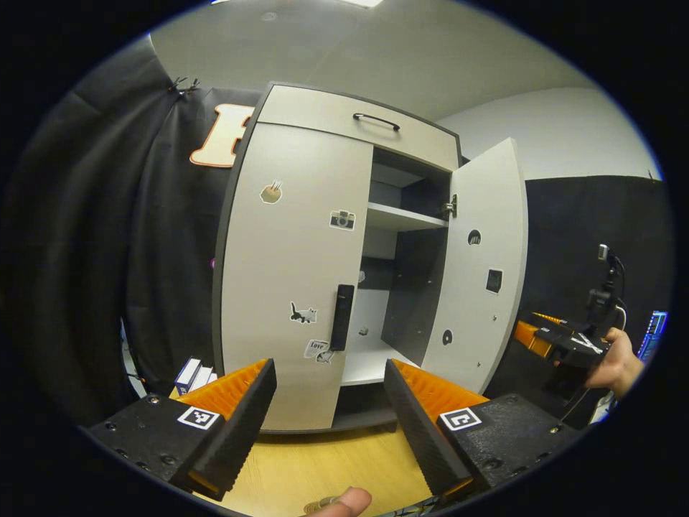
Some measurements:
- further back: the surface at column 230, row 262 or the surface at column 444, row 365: The surface at column 444, row 365
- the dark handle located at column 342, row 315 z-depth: 0.380 metres
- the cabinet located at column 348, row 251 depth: 0.409 metres
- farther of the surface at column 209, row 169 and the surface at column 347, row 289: The surface at column 209, row 169
